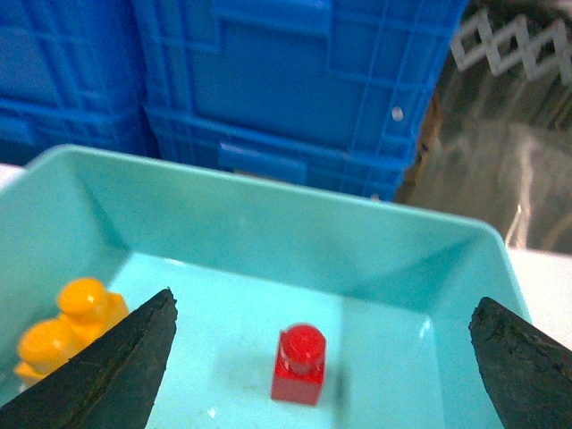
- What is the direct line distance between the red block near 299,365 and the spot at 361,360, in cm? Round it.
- about 8 cm
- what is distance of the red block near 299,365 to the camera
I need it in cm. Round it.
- about 20 cm
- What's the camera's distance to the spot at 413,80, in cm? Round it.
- about 32 cm
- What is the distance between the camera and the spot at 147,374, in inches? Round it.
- about 3 in
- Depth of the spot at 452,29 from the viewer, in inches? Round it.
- about 11 in
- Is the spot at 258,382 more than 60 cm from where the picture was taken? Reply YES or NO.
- NO
